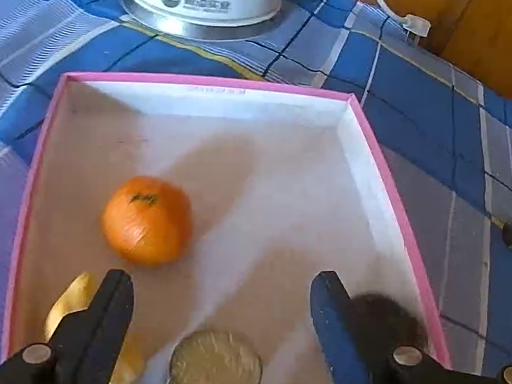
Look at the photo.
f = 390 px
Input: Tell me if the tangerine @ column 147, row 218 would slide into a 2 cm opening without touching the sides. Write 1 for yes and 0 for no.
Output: 0
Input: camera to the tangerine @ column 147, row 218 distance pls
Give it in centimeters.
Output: 16.1
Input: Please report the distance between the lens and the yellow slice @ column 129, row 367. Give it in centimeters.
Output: 13.5
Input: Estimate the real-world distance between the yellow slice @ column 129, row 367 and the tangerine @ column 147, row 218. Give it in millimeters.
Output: 62
